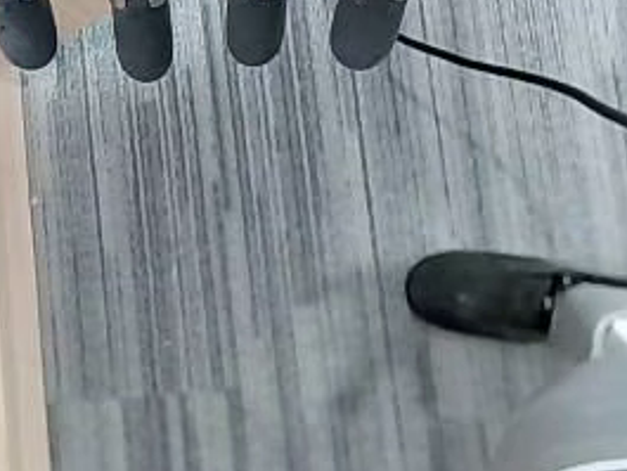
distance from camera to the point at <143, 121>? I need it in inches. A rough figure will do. 28 in
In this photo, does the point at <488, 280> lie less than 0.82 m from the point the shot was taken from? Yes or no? yes
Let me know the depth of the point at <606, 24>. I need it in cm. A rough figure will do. 66 cm
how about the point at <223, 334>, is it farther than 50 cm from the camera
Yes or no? yes
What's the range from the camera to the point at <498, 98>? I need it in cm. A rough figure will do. 66 cm
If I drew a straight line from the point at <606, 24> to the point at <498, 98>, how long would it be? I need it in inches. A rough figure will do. 4 in
